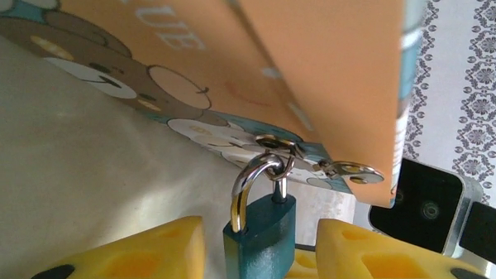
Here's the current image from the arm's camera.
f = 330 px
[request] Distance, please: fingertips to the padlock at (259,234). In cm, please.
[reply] My estimate: 0.9 cm.
